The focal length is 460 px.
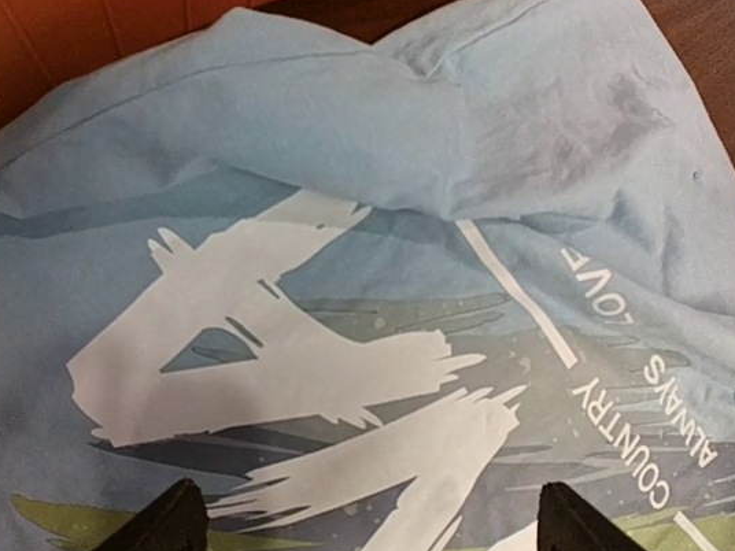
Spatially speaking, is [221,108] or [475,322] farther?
[475,322]

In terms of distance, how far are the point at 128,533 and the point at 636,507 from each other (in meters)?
0.178

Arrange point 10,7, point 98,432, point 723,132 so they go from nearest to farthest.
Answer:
point 10,7 → point 98,432 → point 723,132

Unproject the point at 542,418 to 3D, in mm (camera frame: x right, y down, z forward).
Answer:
(61, 50, 148)

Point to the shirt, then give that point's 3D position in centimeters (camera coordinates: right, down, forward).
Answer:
(328, 273), at (-1.2, -0.1, 14.5)

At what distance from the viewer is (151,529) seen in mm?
69

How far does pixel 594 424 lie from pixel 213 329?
0.454ft

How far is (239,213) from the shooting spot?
14.2cm

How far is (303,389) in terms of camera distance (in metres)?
0.133

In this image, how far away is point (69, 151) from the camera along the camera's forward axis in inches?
4.05

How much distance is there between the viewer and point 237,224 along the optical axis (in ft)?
0.465

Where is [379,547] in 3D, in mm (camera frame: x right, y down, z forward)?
(4, 84, 126)

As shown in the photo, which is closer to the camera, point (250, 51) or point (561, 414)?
point (250, 51)

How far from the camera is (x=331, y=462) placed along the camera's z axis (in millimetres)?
130

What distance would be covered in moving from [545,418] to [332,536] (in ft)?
0.268

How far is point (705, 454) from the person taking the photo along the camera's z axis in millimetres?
159

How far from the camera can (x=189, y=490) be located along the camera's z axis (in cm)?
8.8

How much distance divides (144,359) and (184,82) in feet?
0.260
